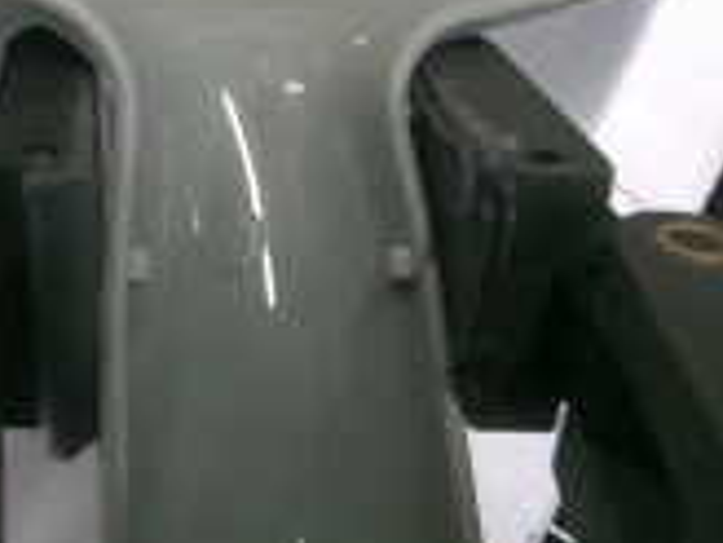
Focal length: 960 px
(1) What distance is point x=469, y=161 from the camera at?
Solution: 3.4 inches
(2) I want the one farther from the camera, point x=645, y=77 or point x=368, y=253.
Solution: point x=645, y=77
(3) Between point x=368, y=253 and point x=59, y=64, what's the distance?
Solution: 1.4 inches
